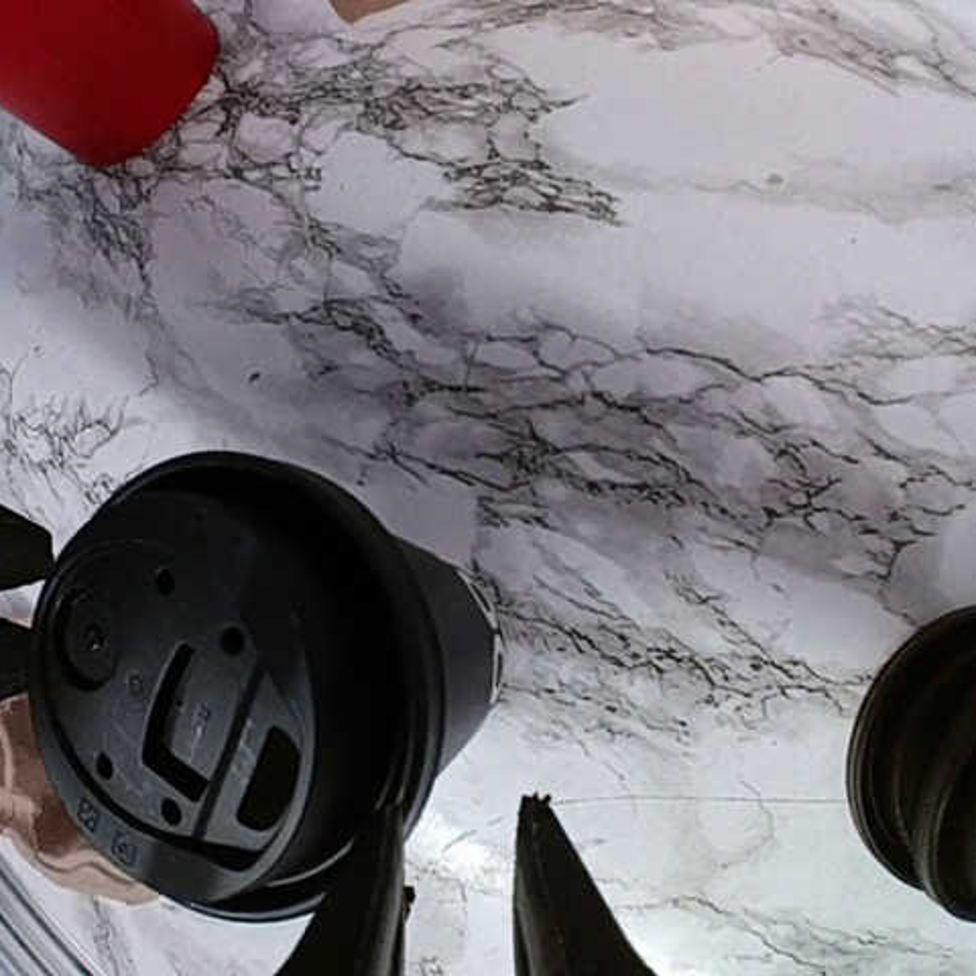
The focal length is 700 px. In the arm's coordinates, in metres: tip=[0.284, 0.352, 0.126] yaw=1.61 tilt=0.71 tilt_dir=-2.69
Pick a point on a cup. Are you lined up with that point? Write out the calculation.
Cup: pixel (232, 694)
Where the gripper would land if lowered straight down: (581, 718)
Offset right in the picture: about -0.035 m
Offset up in the picture: about 0.021 m
Picture right, in the arm's axes = (cos(yaw), sin(yaw)) = (cos(1.61), sin(1.61)) = (-0.039, 0.999)
Picture up, in the arm's axes = (-sin(yaw), cos(yaw)) = (-0.999, -0.039)
Move = offset right * picture right + offset up * picture up = -0.035 * (-0.039, 0.999) + 0.021 * (-0.999, -0.039) = (-0.020, -0.036) m
New position = tip + move = (0.284, 0.352) + (-0.020, -0.036) = (0.264, 0.316) m
Length of the move = sqrt((-0.020)^2 + (-0.036)^2) = 0.041 m
Lined up (within 0.02 m)? 0.041 >= 0.02, so no
